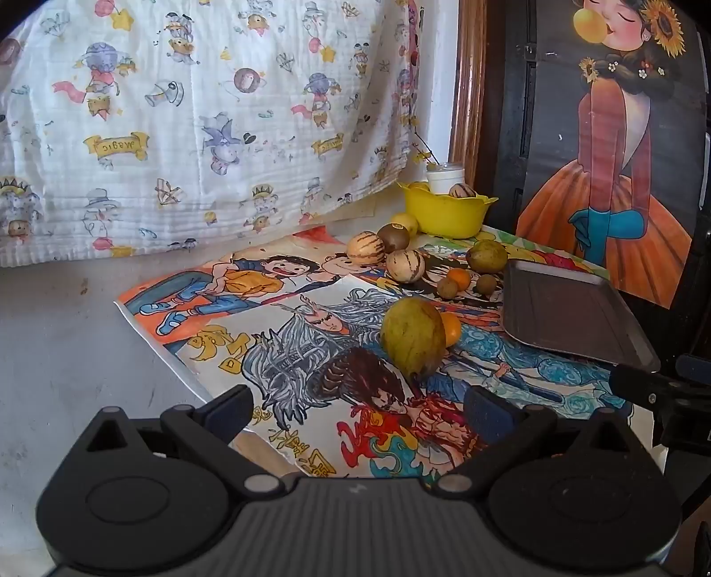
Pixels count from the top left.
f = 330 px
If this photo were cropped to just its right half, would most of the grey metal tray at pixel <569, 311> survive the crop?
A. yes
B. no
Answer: A. yes
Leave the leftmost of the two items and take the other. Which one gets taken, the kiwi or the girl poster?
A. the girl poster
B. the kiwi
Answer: A. the girl poster
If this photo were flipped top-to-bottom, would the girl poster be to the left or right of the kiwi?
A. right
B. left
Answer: A. right
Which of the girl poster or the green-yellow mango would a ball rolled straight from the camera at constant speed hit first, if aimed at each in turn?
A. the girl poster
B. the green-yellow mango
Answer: B. the green-yellow mango
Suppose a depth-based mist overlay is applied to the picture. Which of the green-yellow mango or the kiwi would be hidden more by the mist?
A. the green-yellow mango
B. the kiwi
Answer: B. the kiwi
